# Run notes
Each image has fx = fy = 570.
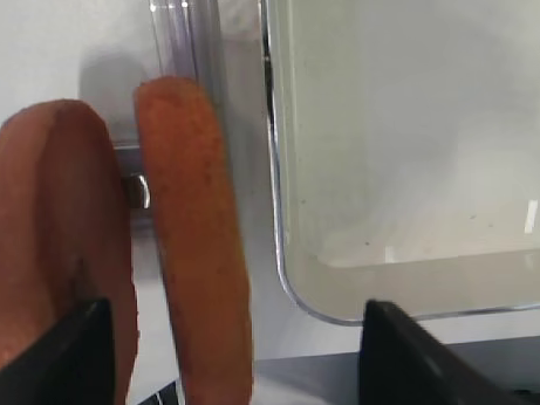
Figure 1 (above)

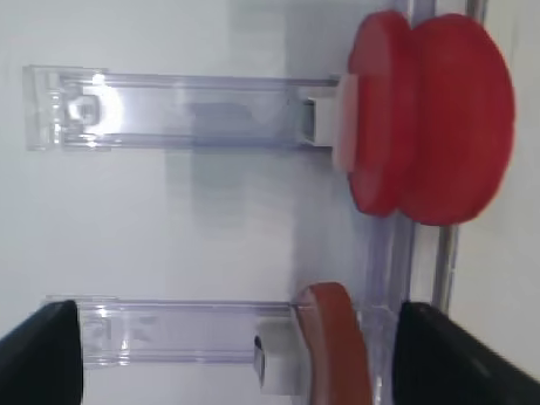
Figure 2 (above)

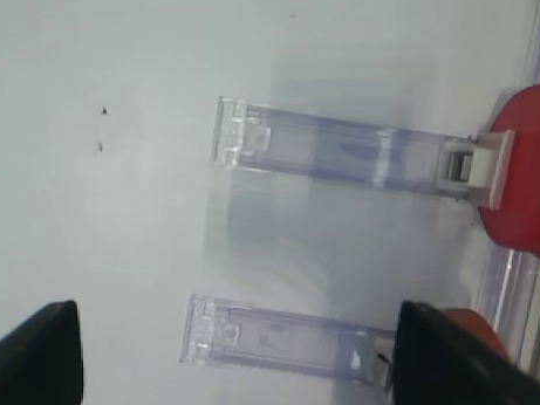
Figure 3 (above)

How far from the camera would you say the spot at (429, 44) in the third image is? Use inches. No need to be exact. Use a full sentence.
The spot at (429, 44) in the third image appears at a camera distance of 13 inches.
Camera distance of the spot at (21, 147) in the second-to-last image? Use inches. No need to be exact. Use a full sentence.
The spot at (21, 147) in the second-to-last image appears at a camera distance of 11 inches.
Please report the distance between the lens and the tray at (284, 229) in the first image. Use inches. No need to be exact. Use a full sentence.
The picture puts the tray at (284, 229) in the first image at a depth of 8 inches.
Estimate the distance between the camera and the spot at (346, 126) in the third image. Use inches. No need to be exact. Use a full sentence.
The spot at (346, 126) in the third image is at a depth of 13 inches.
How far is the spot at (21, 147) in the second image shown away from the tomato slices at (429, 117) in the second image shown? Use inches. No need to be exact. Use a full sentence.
The real-world distance between the spot at (21, 147) in the second image shown and the tomato slices at (429, 117) in the second image shown is approximately 7 inches.
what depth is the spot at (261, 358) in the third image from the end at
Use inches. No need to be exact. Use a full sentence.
The camera's distance to the spot at (261, 358) in the third image from the end comes out to 10 inches.
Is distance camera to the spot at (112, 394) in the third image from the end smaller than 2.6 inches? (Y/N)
N
